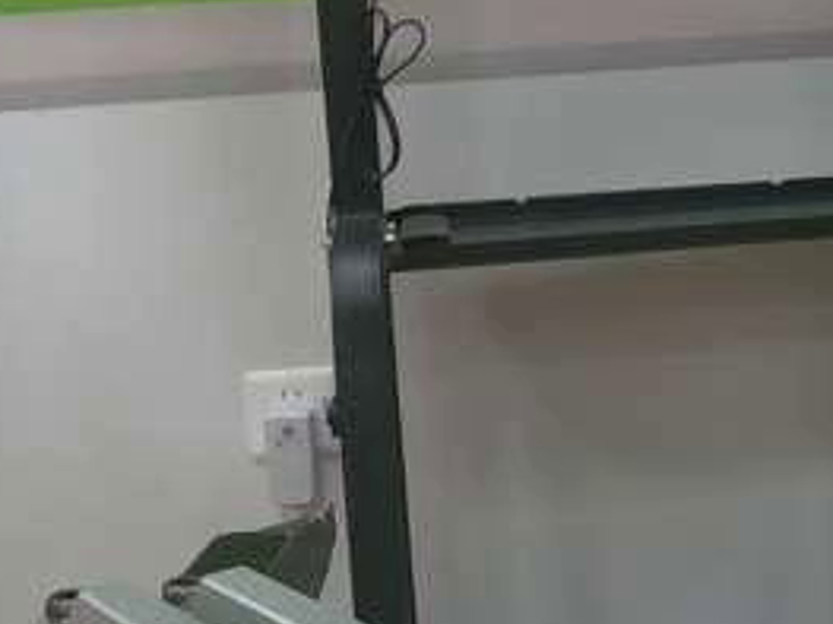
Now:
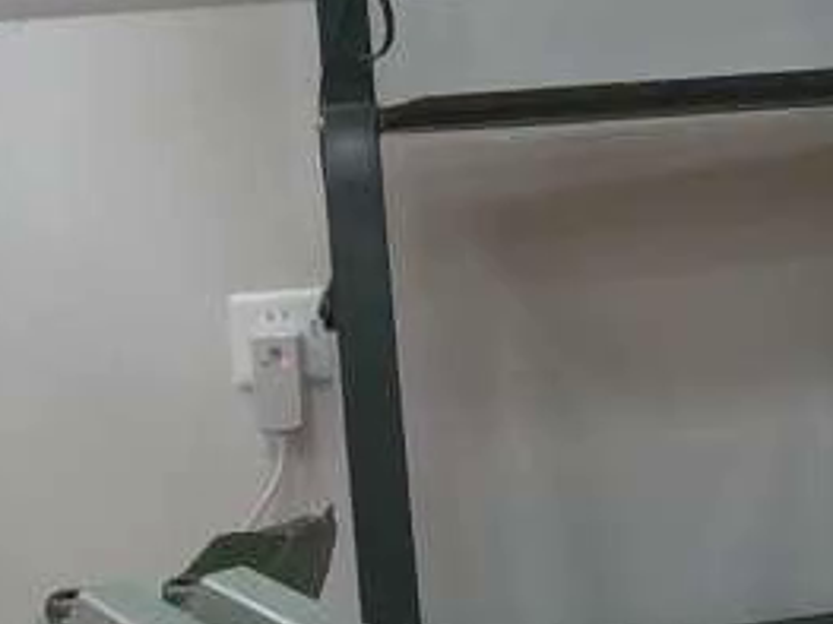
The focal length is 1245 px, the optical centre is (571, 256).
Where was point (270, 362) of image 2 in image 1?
[283, 441]
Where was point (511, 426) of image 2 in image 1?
[513, 495]
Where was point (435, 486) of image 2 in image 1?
[439, 551]
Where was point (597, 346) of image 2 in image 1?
[597, 422]
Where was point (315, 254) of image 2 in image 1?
[325, 334]
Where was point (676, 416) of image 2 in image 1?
[672, 488]
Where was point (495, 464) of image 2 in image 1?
[497, 531]
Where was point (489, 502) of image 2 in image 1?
[491, 566]
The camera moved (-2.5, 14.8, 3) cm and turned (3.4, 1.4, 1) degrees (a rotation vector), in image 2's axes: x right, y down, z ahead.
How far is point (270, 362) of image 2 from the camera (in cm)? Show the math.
Same point in image 1: (283, 441)
Lens distortion: small
Without the rotation = (283, 441) rotated by (-3.4, -1.4, -1) degrees = (251, 524)
Parallax in y = 524 − 362 = 162 px
Pixels from centre = 524 − 256 = 268 px
Depth = (focal length × move down − pixels from centre × move ahead) / parallax = (1245 × 14.8 − 268 × 3) / 162 = (18426 − 804) / 162 = 17622 / 162 = 108.8 cm
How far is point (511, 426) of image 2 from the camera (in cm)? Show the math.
Same point in image 1: (513, 495)
Lens distortion: small
Without the rotation = (513, 495) rotated by (-3.4, -1.4, -1) degrees = (486, 574)
Parallax in y = 574 − 426 = 148 px
Pixels from centre = 574 − 256 = 318 px
Depth = (focal length × move down − pixels from centre × move ahead) / parallax = (1245 × 14.8 − 318 × 3) / 148 = (18426 − 954) / 148 = 17472 / 148 = 118.1 cm
